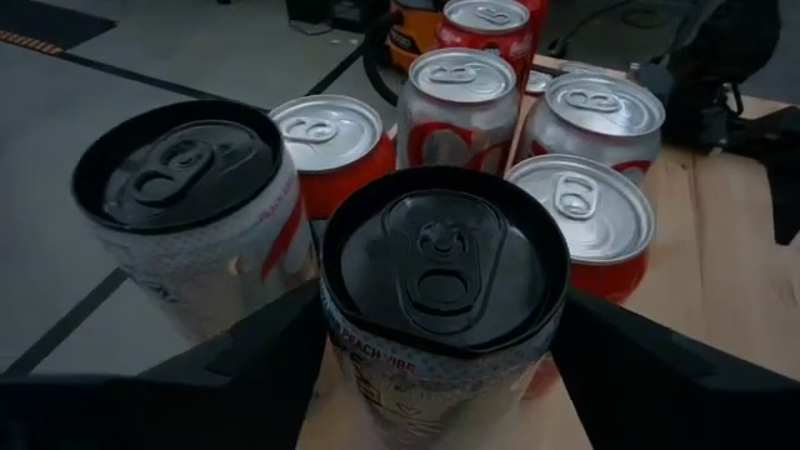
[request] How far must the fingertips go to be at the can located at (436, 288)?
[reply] ~2.6 cm.
